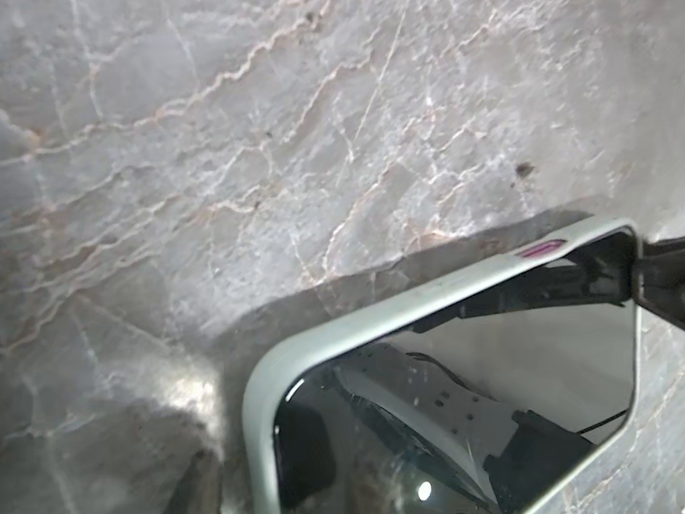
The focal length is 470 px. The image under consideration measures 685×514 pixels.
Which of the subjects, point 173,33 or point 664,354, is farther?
point 664,354

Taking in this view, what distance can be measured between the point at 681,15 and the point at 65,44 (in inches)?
8.63

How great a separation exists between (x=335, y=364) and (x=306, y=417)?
0.012 m

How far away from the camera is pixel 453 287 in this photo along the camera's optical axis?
129 millimetres

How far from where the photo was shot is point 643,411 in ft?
0.726

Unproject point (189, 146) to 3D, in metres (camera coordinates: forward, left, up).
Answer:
(0.085, 0.029, 0.020)

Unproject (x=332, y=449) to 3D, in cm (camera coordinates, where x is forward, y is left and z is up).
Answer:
(10.9, 0.3, -3.9)

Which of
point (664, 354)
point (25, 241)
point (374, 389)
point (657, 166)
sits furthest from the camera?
point (664, 354)

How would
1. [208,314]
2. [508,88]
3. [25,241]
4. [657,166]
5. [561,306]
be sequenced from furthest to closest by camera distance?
1. [657,166]
2. [561,306]
3. [508,88]
4. [208,314]
5. [25,241]

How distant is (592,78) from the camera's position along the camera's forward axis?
16.2 cm

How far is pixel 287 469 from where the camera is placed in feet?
0.332

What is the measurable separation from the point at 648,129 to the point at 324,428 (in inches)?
6.43

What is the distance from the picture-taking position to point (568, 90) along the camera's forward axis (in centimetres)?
15.5

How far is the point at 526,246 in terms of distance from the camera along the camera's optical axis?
153 mm

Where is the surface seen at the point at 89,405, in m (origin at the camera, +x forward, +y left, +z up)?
(0.083, 0.046, -0.025)

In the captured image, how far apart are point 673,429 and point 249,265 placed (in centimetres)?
23.0

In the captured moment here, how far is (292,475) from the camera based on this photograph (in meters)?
0.102

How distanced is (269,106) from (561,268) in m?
0.105

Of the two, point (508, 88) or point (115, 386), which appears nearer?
point (115, 386)

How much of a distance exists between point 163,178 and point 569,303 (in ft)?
0.432

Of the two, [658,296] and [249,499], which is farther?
[658,296]

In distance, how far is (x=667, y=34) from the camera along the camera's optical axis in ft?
0.612

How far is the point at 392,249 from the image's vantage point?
0.398ft
